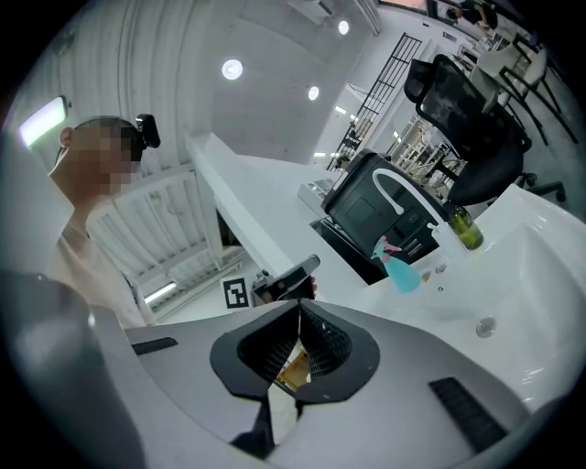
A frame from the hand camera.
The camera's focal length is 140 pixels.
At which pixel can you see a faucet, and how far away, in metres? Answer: (414, 190), 0.27 m
